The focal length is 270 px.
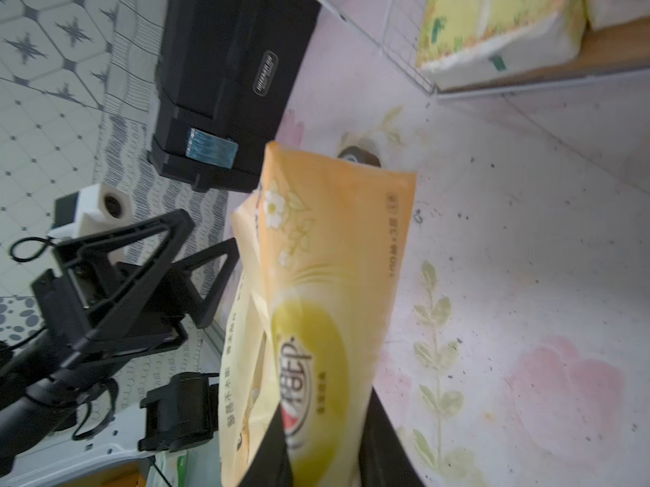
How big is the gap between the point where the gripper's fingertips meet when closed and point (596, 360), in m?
0.171

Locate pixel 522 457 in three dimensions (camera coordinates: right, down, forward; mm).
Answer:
(131, 133, 183)

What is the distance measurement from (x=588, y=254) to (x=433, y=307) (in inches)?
4.29

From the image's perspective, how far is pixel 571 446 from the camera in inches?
6.52

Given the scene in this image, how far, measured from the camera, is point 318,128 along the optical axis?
0.398 meters

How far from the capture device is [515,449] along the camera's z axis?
18.7 cm

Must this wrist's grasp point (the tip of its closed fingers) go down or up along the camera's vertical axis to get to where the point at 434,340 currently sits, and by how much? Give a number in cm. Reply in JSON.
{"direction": "down", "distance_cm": 2.9}

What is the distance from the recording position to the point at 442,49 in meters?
0.191

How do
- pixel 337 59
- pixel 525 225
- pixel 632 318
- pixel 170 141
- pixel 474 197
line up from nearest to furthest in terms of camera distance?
pixel 632 318 → pixel 525 225 → pixel 474 197 → pixel 337 59 → pixel 170 141

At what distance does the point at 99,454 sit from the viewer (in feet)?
1.149

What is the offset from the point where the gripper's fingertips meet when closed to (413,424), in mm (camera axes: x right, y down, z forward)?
(78, 101, 149)

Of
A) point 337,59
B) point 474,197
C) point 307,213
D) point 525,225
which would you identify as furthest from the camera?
point 337,59

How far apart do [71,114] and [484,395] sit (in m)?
0.759

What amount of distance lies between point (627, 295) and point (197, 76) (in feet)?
1.603

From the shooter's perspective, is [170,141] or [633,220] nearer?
[633,220]

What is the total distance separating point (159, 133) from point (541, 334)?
0.510 m

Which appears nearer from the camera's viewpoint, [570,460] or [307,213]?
[307,213]

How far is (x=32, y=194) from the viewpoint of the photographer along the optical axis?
1.635 feet

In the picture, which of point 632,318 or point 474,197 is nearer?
point 632,318

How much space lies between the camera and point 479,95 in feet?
0.734

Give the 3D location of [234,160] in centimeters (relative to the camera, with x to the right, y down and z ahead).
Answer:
(-15.9, -13.7, 47.8)

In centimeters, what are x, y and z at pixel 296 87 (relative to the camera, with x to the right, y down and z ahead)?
(-4.7, -24.4, 45.4)

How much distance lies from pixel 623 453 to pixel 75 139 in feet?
2.632

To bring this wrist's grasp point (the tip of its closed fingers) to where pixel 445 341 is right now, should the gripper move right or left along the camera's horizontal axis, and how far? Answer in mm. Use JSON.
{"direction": "right", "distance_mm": 100}

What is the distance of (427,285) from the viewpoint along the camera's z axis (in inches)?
9.64

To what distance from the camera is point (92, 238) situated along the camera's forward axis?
0.175 m

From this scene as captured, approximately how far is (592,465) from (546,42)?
0.229 m
